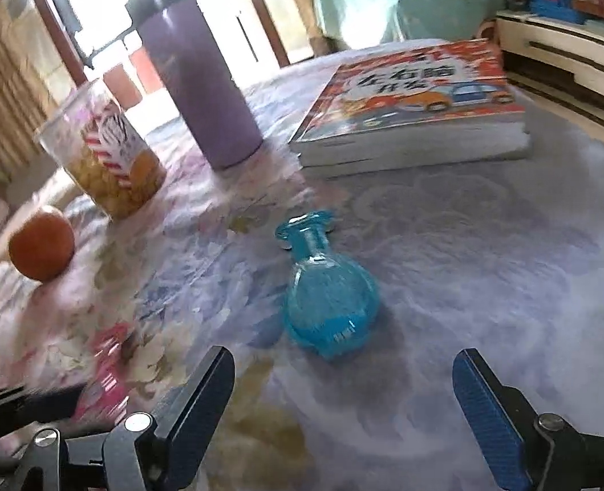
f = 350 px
Prompt: Estimate the distance between the camera and the blue wrapper near (325, 295). Measure in centimetres. Roughly is fine.
Response: ~15cm

Prompt: From the camera, how far is the spot at pixel (256, 400)? Measure in centimetres. Roughly is fine.
Response: ~14cm

Prompt: Need to know the nearer one: the spot at pixel (302, 309) or the spot at pixel (405, 175).
Response: the spot at pixel (302, 309)

Prompt: Looking at this photo, what's the depth of the spot at pixel (210, 379)? Measure in centimetres. Roughly is fine.
Response: ~10cm

Prompt: Kindly provide the distance between the spot at pixel (111, 151) and the blue wrapper near (325, 295). Measure in centimetres. Roughly is fine.
Response: ~28cm

Prompt: Checking: how far is the spot at pixel (471, 88) from my camera right now? Measure in centimetres. Roughly is fine.
Response: ~21cm

